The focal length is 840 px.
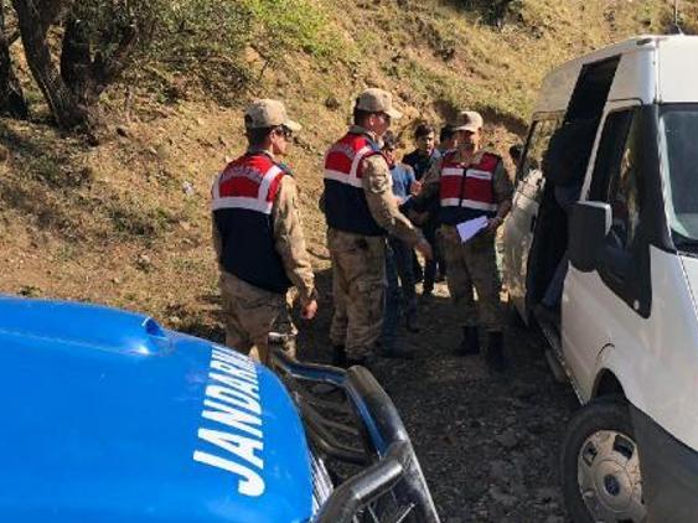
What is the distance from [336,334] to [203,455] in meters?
4.32

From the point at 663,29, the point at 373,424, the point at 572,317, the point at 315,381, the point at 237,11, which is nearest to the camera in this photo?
the point at 373,424

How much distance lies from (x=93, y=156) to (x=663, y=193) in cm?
633

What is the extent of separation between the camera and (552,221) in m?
5.13

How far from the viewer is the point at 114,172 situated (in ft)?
27.4

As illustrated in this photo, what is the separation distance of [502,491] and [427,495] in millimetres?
2355

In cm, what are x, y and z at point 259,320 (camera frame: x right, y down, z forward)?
(-49, 32, 464)

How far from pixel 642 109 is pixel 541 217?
1.53 m

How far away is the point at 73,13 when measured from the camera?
812cm

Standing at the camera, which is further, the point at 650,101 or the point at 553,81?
the point at 553,81

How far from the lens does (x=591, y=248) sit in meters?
3.58

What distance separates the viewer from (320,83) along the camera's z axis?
12.4m

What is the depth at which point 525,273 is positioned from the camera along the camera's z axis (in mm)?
5567

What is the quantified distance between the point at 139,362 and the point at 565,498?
221 centimetres

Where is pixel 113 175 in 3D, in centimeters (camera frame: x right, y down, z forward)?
(-229, -84, 832)

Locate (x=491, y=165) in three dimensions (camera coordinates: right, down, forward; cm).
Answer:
(99, -67, 581)

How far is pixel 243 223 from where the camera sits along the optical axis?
446 centimetres

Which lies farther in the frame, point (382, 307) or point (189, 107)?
point (189, 107)

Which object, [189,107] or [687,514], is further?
[189,107]

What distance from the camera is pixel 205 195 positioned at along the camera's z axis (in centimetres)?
881

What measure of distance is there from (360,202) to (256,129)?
49.6 inches

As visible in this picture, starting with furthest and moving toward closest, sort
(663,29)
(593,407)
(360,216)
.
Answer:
(663,29), (360,216), (593,407)

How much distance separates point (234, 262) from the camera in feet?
15.0
